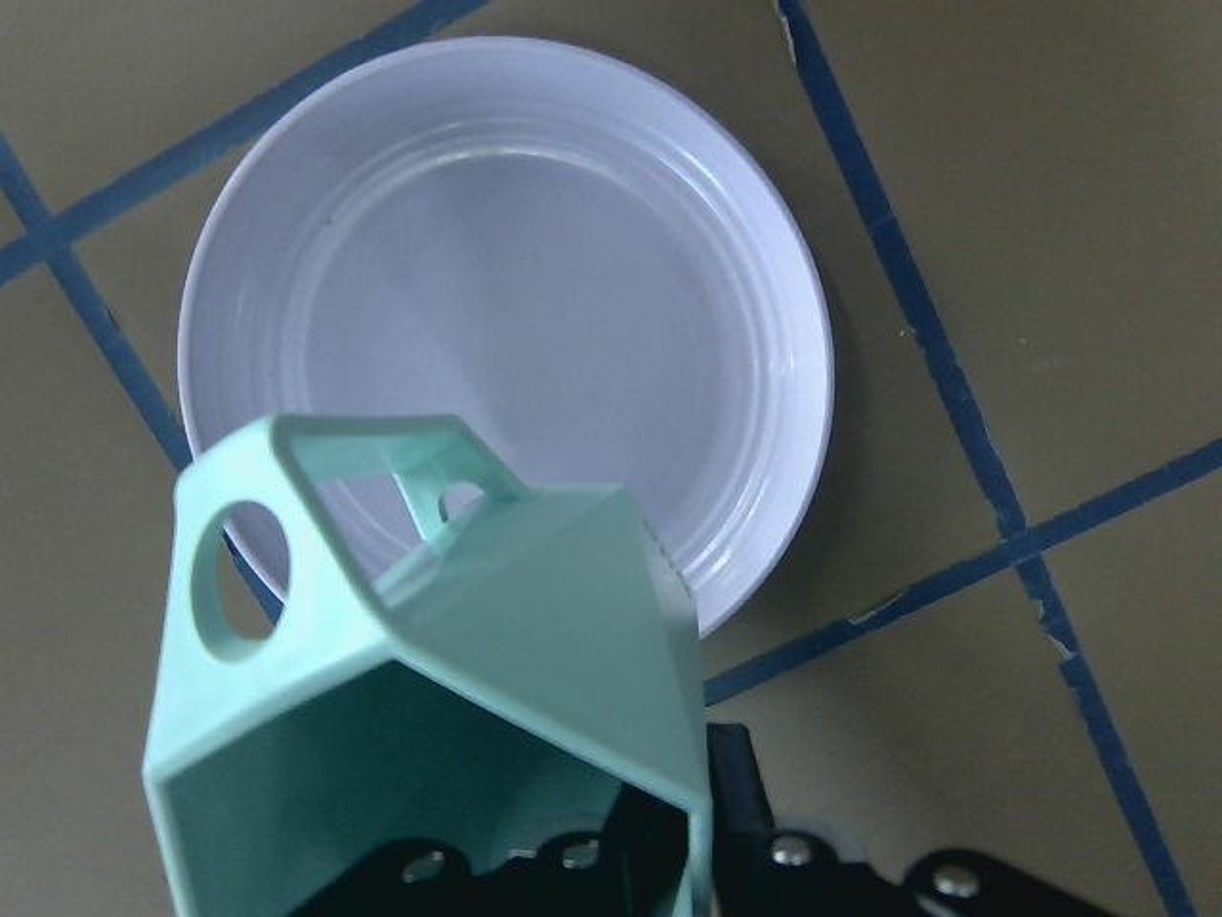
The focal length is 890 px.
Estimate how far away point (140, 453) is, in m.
0.302
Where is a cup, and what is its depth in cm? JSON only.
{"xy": [440, 705], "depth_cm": 19.6}
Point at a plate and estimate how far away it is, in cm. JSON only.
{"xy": [573, 287], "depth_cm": 28.5}
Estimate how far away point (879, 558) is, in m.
0.308
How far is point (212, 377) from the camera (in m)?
0.277
